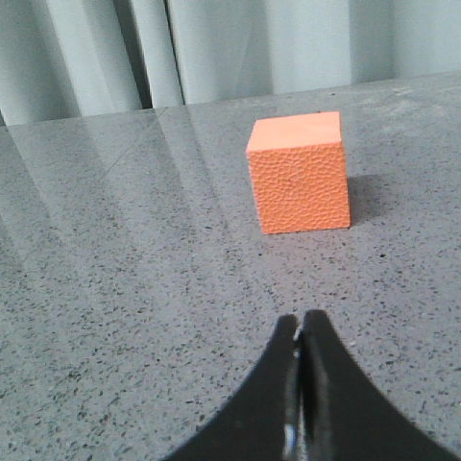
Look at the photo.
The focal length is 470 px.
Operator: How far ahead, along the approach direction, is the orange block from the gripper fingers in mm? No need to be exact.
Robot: 184 mm
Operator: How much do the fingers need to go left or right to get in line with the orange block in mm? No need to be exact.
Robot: 6 mm left
